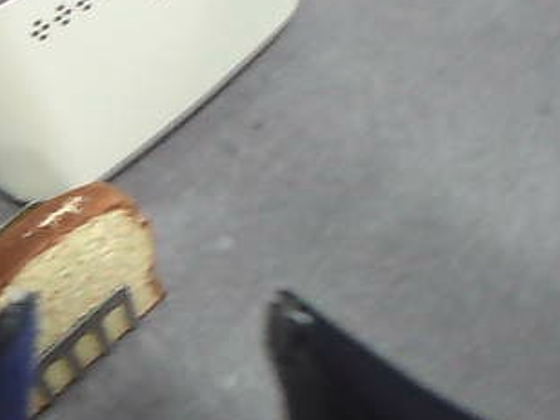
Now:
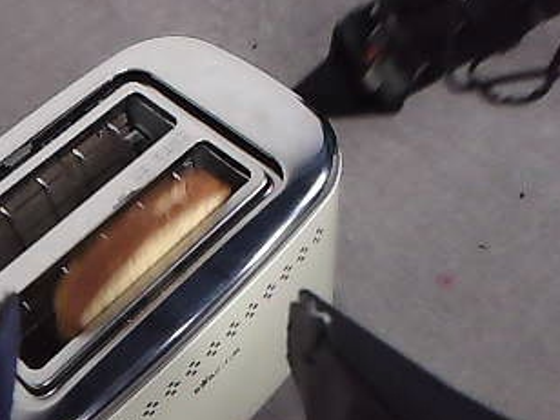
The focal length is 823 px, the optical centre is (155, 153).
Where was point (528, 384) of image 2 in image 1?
[486, 54]
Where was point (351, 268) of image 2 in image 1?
out of view
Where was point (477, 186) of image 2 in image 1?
out of view
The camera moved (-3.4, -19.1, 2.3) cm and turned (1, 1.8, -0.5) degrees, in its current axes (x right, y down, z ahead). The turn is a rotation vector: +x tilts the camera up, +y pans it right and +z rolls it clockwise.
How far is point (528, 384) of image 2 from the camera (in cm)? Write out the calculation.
Match in image 1: (486, 54)
Lens distortion: small
With the camera's turn undone = (486, 54) rotated by (-1, -1.8, 0.5) degrees = (457, 72)
Shift in y = 72 - 384 = -312 px
Pixels from centre = 72 - 153 = -81 px
Depth = (focal length × move down - pixels from centre × move ahead) / shift = (823 × (-19.1) - (-81) × 2.3) / (-312) = (-15719.3 - (-186.3)) / (-312) = -15533 / (-312) = 49.8 cm
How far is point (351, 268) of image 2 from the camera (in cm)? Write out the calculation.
Match in image 1: out of view, so can't triangulate
Depth ≈ 57.1 cm
